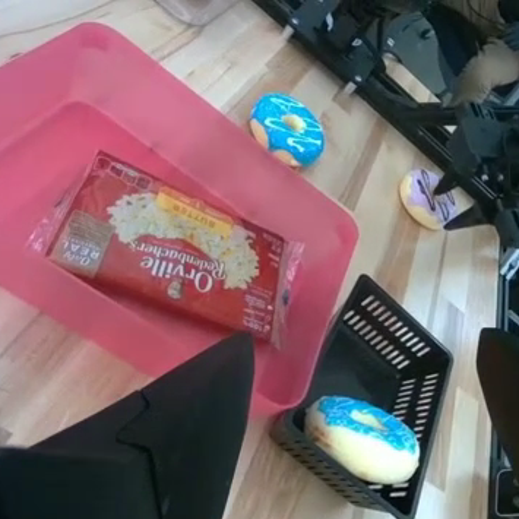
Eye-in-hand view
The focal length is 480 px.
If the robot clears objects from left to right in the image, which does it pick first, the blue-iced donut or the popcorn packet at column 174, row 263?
The popcorn packet.
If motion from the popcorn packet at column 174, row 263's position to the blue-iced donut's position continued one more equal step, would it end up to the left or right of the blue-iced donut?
Right.
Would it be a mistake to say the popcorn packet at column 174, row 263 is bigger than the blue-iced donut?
No.
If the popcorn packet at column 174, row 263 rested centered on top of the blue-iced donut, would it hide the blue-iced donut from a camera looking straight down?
Yes.
